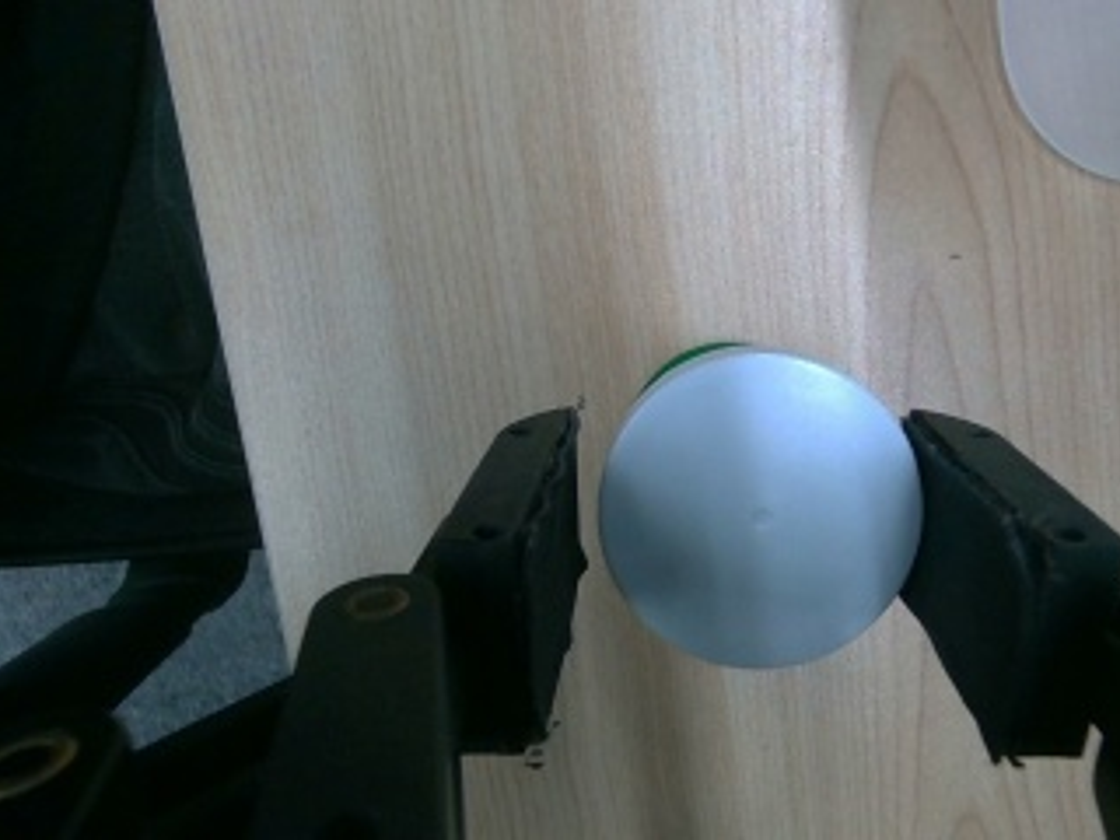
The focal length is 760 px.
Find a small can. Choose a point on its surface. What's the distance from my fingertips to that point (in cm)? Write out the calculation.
Where the fingertips would meet: at (734, 463), depth ≈ 11.2 cm
Small can: at (761, 505), depth ≈ 8.7 cm
Ahead = object depth − fingertip depth = 8.7 − 11.2 = -2.5 cm
Right of the fingertips ≈ 0.1 cm
Down from the fingertips ≈ 0.3 cm
Total distance = √(ahead² + right² + down²) = √((-2.5)² + 0.1² + 0.3²) = 2.5 cm
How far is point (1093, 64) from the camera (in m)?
0.14
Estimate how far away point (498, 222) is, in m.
0.14
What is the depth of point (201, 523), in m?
0.28
